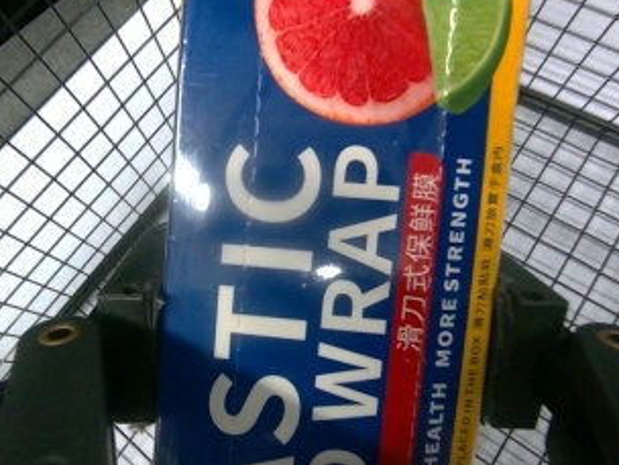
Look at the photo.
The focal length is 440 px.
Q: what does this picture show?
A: a close-up of a printed box between dark gripper fingers, with black wire mesh behind it.
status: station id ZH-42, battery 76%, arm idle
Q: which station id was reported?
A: ZH-42
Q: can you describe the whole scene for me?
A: a blue box with fruit pictures and white lettering stands out in the middle, with a red strip and a yellow edge along one side. dark gripper fingers sit on either side of it. behind it there's black wire mesh with a pale surface showing through.
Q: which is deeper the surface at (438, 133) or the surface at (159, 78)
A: The surface at (159, 78) is further.
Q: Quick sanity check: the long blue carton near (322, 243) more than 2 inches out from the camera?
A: yes
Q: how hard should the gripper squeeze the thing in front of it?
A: gently, so it doesn't get crushed
